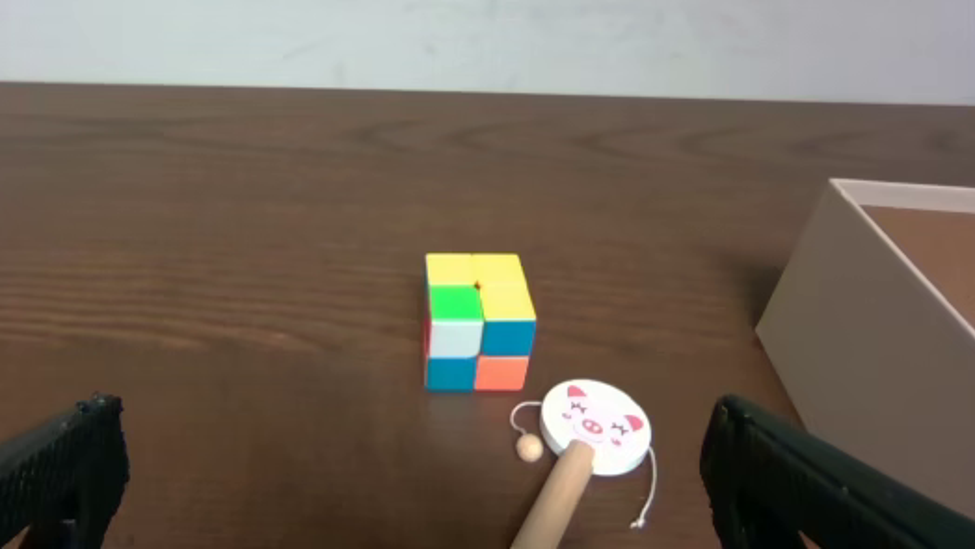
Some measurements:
Query: Should the robot shift its gripper right or left to close the space between the gripper and the colourful cube @ (479, 321)?
Result: right
Query: Tell me if the fingertips are on the left or right side of the pig-face rattle drum @ (594, 419) as seen in the image.
Result: left
Query: Toward the pig-face rattle drum @ (594, 419) in the image: is the colourful cube @ (479, 321) moved up or down?
Result: down
